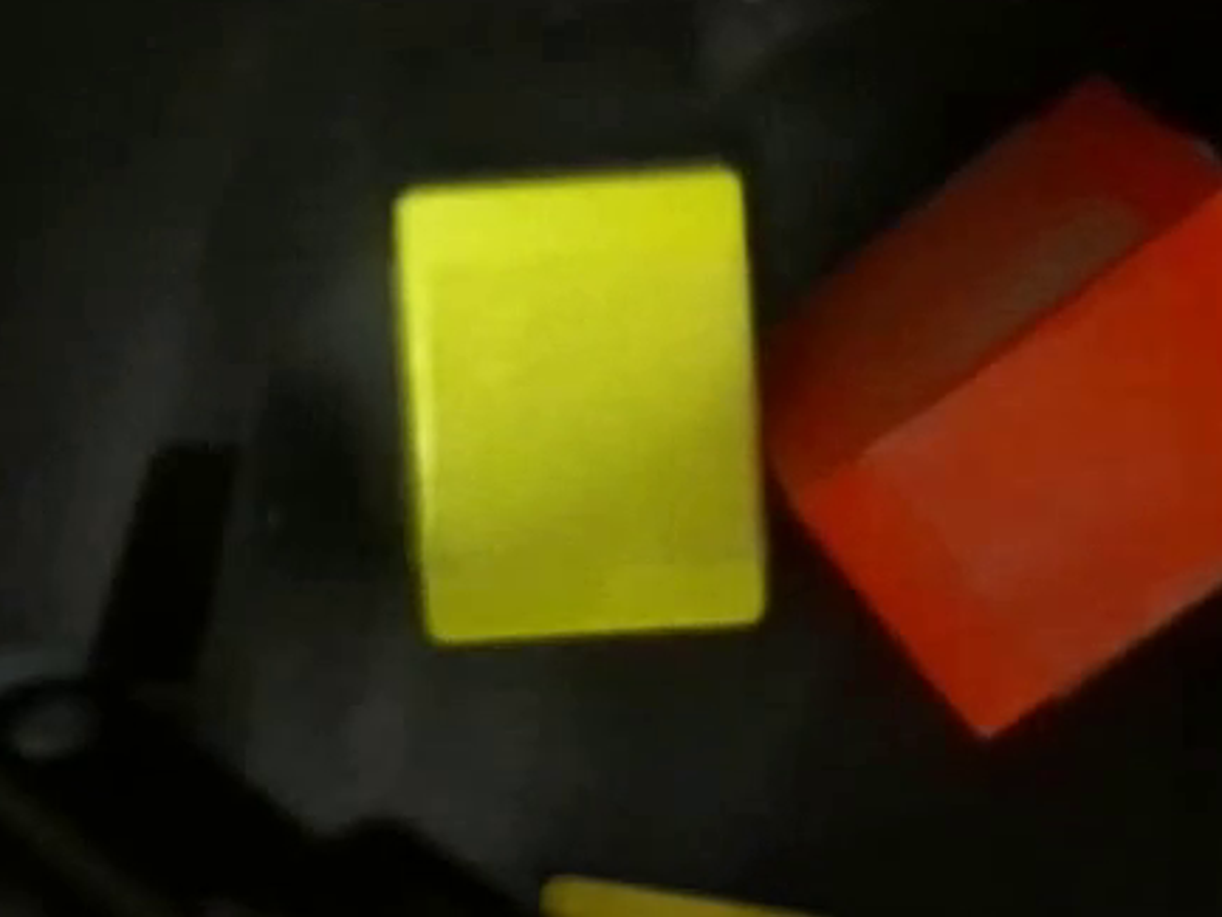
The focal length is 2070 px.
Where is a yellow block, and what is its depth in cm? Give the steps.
Position in the image: (585, 404)
Edges: (565, 175), (595, 637)
Span in the image = √((595 - 565)² + (637 - 175)²) = 463 px
Real span ≈ 3.7 cm
Depth = focal length · real span / span in the image = 2070 · 3.7 / 463 = 16.5 cm
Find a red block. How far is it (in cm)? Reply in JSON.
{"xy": [1113, 441], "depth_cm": 15.1}
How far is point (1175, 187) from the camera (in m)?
0.153
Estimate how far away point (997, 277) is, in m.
0.161
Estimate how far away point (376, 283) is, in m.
0.183
